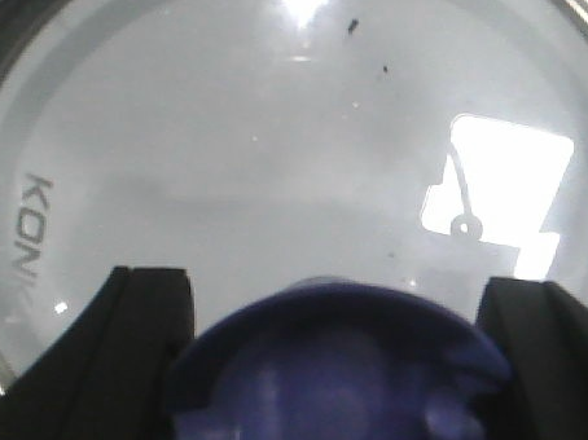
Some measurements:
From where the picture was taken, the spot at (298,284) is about 164 millimetres away.
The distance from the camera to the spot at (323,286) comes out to 92 millimetres.
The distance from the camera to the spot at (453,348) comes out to 93 millimetres.
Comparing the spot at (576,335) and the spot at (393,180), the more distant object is the spot at (393,180).
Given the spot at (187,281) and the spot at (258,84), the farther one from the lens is the spot at (258,84).
